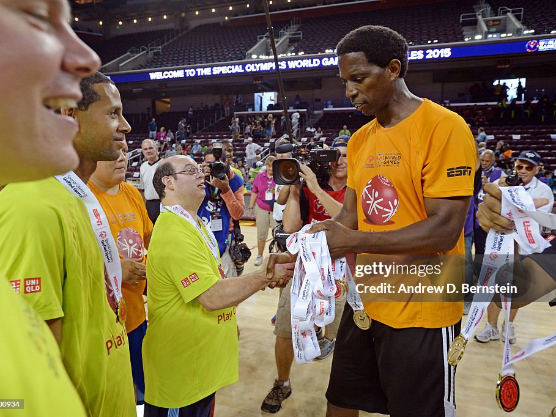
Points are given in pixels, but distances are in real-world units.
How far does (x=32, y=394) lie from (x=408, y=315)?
49.6 inches

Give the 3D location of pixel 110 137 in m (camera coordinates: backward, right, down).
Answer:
(-1.40, -0.62, -0.26)

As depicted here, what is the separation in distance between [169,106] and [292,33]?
27.0 feet

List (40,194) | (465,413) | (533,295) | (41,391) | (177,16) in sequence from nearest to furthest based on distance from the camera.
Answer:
(41,391) < (40,194) < (533,295) < (465,413) < (177,16)

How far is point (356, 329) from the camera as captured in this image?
60.5 inches

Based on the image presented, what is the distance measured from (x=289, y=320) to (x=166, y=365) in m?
1.07

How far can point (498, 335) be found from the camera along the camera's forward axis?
129 inches

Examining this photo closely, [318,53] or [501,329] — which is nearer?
[501,329]

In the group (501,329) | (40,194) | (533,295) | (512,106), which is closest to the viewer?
(40,194)

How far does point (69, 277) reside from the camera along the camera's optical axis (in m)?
1.03

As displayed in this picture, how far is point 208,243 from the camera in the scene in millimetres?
1789

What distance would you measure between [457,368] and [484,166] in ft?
9.77

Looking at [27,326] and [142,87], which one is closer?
[27,326]

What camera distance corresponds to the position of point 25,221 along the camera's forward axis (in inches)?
37.8

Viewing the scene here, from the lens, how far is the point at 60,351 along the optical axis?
101 centimetres

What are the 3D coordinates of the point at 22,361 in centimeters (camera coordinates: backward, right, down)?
(-35, -23, 14)

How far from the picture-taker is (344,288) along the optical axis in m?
1.45

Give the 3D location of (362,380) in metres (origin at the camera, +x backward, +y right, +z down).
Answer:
(-1.53, 0.34, 0.70)

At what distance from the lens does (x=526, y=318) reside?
368cm

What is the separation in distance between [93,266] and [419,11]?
20211 millimetres

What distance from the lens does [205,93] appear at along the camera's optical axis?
2064 cm

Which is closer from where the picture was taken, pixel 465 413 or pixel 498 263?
pixel 498 263

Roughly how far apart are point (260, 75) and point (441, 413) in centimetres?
1558
